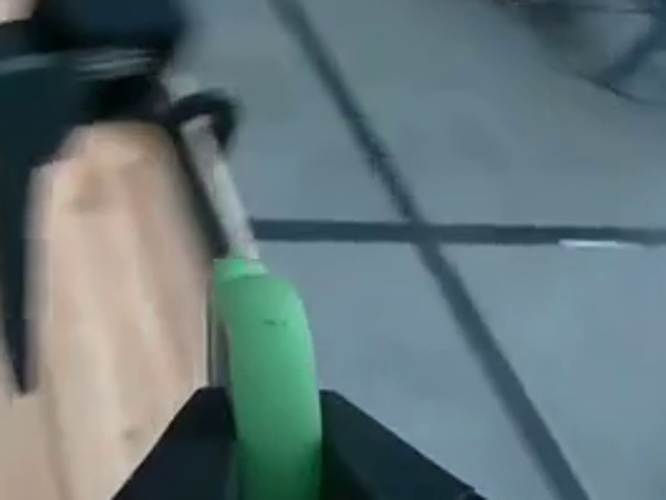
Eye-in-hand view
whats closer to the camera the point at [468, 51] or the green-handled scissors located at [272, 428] green-handled scissors located at [272, 428]
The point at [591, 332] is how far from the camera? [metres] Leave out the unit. 2.29
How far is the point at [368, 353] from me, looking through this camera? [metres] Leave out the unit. 1.86
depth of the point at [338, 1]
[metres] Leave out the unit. 3.02
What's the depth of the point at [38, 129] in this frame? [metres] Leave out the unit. 0.19
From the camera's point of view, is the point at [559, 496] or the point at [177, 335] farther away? point at [559, 496]
